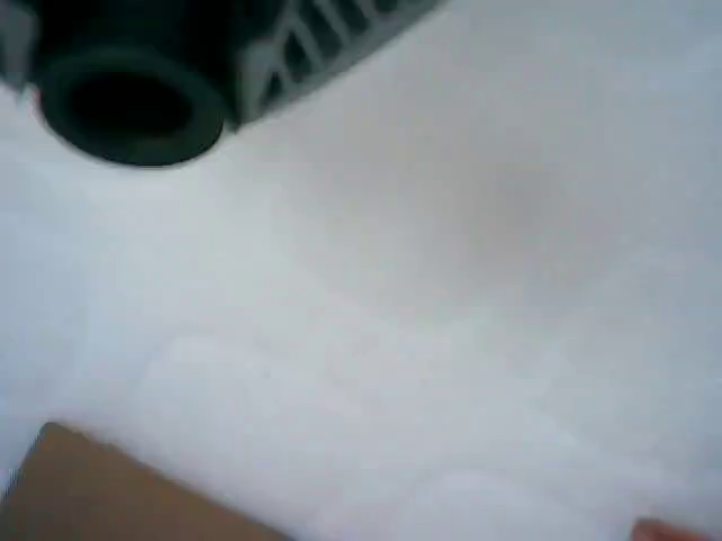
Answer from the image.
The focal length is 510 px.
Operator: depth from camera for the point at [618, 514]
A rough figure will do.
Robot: roughly 0.20 m
